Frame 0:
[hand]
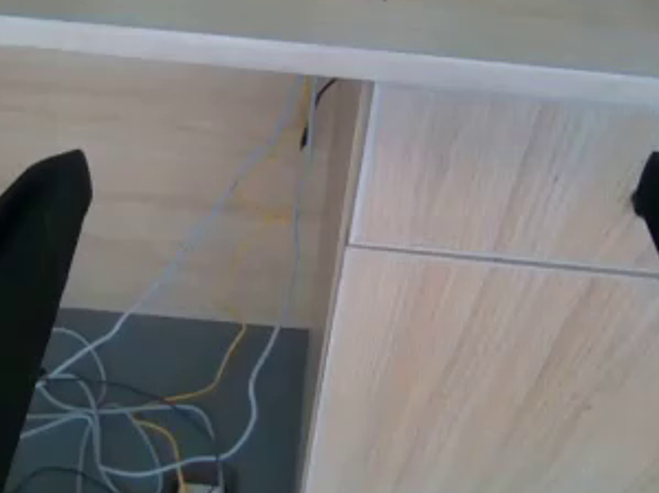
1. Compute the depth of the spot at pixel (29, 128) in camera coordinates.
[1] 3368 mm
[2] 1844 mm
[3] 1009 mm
3
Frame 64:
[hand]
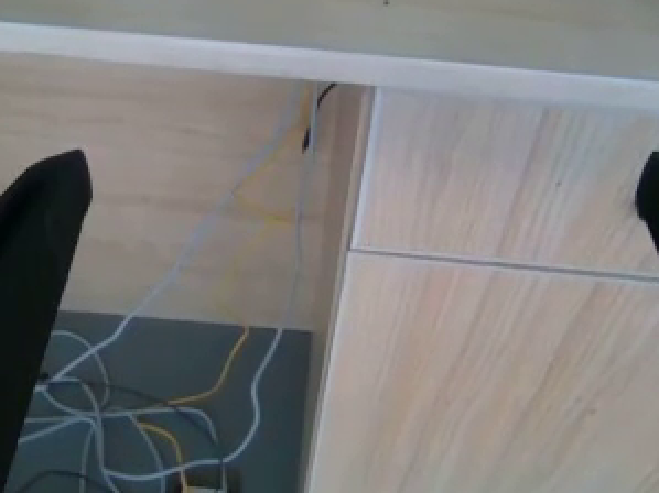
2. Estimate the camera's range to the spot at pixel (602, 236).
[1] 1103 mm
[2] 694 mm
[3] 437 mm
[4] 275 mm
3
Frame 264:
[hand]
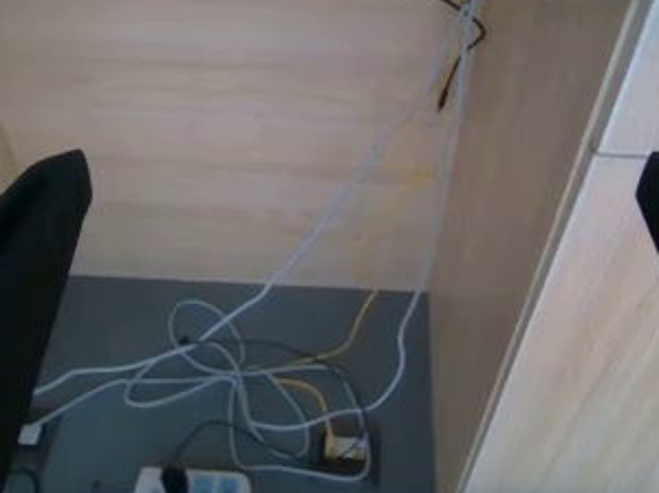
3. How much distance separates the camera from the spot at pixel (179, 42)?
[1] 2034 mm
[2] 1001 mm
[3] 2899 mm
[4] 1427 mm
2
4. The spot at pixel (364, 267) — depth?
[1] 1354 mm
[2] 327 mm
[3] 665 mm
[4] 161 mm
1
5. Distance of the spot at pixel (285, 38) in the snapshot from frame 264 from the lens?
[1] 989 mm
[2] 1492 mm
1
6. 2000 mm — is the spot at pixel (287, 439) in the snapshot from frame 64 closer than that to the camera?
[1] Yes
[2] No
1
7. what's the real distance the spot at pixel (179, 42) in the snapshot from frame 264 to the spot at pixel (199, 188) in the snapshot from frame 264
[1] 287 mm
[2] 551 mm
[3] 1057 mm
1
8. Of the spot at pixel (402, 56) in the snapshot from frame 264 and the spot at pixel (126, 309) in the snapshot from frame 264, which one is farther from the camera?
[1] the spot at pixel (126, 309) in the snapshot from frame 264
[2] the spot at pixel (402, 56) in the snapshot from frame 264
1
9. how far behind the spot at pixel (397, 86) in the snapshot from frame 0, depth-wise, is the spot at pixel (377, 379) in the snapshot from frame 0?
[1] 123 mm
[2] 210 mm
2
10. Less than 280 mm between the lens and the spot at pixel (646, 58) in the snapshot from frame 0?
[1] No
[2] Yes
1
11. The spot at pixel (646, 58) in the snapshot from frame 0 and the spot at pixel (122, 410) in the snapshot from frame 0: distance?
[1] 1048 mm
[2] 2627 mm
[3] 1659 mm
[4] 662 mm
1
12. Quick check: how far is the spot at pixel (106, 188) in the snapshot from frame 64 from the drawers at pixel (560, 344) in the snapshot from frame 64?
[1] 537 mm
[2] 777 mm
2
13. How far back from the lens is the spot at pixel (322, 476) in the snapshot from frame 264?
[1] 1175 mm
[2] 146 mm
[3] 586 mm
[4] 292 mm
1
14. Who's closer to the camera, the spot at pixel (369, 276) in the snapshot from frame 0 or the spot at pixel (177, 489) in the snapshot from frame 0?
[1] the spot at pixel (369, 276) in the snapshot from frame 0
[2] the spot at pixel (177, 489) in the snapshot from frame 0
1
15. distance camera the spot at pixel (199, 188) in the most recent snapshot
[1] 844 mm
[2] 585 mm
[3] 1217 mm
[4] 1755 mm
3
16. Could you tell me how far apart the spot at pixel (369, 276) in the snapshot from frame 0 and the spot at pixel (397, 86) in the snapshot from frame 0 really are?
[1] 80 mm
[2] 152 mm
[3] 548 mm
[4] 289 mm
2
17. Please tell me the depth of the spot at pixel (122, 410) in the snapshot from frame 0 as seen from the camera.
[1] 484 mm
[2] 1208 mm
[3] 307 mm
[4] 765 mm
2
